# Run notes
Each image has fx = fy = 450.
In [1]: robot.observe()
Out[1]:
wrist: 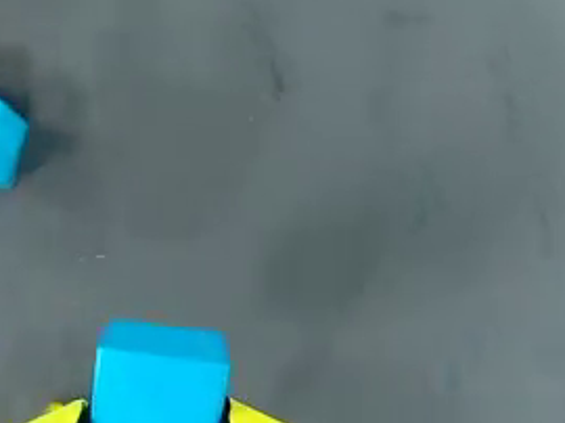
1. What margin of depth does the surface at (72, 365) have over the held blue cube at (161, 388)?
2.5 inches
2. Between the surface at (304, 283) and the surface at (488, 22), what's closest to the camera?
the surface at (304, 283)
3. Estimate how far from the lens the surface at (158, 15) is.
7.0 inches
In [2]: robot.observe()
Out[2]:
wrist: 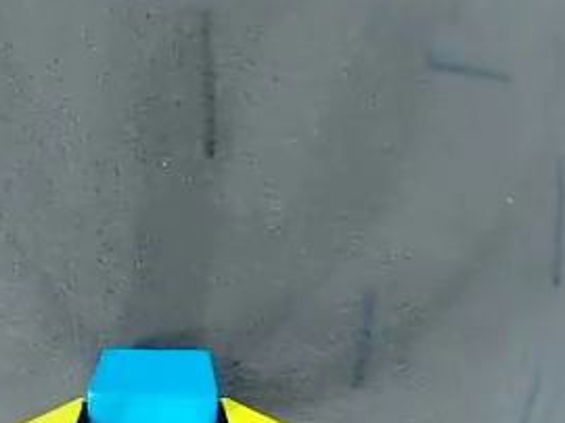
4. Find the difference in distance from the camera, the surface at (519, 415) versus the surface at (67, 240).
1.3 inches
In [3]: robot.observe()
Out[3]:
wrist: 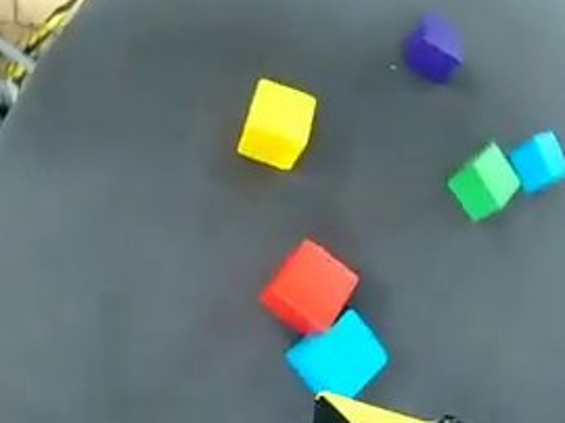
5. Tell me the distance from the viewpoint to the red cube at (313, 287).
7.3 inches
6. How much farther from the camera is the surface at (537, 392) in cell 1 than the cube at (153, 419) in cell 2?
4.5 inches
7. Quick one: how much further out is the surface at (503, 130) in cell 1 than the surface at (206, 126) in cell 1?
1.4 inches
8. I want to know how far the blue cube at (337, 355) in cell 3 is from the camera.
7.0 inches
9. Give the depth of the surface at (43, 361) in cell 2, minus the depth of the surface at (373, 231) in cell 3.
-4.8 inches
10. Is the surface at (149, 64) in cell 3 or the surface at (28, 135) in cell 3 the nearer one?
the surface at (28, 135) in cell 3
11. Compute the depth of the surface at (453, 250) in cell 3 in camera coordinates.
9.6 inches
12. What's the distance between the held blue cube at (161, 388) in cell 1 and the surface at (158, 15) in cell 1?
6.2 inches
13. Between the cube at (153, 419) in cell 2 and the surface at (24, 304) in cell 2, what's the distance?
2.2 inches
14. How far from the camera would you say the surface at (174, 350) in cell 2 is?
4.4 inches
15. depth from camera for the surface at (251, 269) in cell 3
8.3 inches
